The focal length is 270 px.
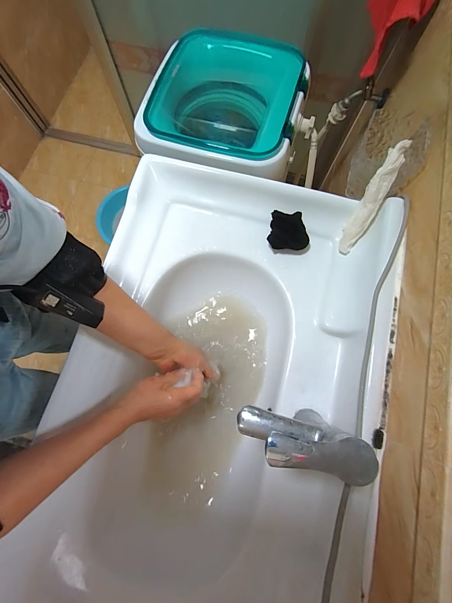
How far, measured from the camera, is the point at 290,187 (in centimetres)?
49.4

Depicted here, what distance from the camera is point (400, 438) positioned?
327 mm

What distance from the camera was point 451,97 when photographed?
0.396 meters

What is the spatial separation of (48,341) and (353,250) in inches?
27.67

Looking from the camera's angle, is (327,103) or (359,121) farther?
(327,103)

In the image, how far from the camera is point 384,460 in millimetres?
339

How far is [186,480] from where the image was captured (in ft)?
1.469

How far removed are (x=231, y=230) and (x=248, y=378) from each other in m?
0.294

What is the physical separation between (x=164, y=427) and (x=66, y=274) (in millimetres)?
339

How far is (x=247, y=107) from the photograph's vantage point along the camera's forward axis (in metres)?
0.809

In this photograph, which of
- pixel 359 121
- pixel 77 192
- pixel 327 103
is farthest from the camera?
pixel 77 192

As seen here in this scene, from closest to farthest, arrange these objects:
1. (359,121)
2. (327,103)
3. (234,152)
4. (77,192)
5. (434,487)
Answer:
(434,487) < (234,152) < (359,121) < (327,103) < (77,192)

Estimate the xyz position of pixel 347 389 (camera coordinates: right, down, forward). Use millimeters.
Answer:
(197, 142, 428)

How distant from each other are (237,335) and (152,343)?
0.656 ft

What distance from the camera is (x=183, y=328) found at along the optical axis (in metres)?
0.557

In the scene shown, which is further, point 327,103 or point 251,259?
point 327,103

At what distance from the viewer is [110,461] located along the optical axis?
0.456 m

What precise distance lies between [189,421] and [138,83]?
4.048 ft

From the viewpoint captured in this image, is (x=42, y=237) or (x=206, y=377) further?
(x=206, y=377)

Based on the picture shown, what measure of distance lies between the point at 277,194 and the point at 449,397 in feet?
1.311

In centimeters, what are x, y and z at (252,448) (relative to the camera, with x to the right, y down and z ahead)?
(4.7, 26.2, 47.2)

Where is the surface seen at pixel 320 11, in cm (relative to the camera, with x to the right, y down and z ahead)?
(32.7, -100.5, 92.1)

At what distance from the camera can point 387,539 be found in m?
0.304
